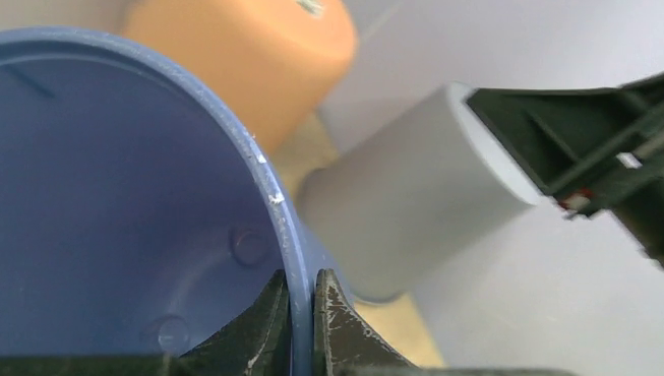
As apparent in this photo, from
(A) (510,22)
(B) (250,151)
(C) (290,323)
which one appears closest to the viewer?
(C) (290,323)

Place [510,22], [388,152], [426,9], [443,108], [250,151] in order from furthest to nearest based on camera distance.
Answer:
[426,9] → [510,22] → [388,152] → [443,108] → [250,151]

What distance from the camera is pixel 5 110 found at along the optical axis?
0.168m

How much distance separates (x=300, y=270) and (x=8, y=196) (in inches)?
5.78

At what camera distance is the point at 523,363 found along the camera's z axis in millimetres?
675

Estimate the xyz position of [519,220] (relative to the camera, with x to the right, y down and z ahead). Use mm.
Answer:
(289, 50, 673)

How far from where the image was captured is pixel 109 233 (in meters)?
0.211

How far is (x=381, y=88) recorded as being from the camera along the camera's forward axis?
80.9 cm

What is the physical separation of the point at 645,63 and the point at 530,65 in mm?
142

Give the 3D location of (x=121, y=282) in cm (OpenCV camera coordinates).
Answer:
(-10.4, 4.7, 21.4)

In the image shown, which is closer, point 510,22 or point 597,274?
point 597,274

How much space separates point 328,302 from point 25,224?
158mm

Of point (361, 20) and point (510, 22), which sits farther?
point (361, 20)

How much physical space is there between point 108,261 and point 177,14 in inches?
10.48

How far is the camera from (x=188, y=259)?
8.80 inches

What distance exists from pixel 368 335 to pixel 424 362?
664mm

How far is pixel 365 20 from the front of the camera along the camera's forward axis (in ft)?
2.550

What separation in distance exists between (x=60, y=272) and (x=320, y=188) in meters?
0.466

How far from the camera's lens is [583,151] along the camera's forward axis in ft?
0.788

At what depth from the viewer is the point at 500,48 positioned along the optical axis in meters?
0.678

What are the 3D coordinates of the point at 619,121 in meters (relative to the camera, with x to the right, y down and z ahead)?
(0.153, -0.035, 0.232)

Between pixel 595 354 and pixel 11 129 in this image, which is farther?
pixel 595 354

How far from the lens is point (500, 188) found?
0.496 meters
